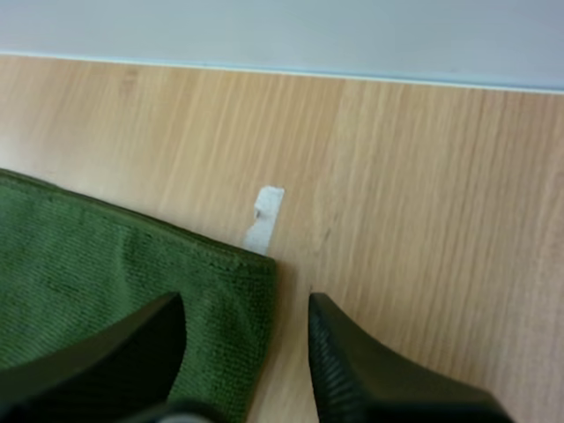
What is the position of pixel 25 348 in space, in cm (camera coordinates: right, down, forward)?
(-13.9, 7.1, 18.0)

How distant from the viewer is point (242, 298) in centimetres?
14.5

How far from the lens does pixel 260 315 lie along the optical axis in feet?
0.467

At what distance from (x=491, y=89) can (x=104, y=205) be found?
0.629 feet

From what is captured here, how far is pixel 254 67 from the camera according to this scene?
0.172 m

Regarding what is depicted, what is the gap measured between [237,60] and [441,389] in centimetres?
16.3

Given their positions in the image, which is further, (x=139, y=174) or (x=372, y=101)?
(x=139, y=174)

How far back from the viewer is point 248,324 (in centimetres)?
14.3

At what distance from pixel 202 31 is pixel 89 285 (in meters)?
0.138

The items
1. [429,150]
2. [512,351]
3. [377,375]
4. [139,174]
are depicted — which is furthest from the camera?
[139,174]

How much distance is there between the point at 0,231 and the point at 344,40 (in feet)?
0.730

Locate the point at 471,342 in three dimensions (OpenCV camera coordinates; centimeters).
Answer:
(6.4, 4.4, 11.7)

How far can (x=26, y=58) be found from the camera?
239mm

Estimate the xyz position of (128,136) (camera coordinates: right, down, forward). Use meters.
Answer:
(-0.089, -0.044, 0.192)

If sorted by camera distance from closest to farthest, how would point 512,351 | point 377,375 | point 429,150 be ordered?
point 377,375 < point 512,351 < point 429,150

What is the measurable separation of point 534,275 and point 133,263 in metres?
0.168

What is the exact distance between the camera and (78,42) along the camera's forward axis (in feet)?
0.661

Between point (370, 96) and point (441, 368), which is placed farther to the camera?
point (370, 96)

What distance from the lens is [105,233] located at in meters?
0.180

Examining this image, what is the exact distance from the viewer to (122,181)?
0.186m

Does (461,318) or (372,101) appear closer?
(461,318)

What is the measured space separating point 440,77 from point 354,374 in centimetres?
12.4

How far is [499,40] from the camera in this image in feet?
0.366
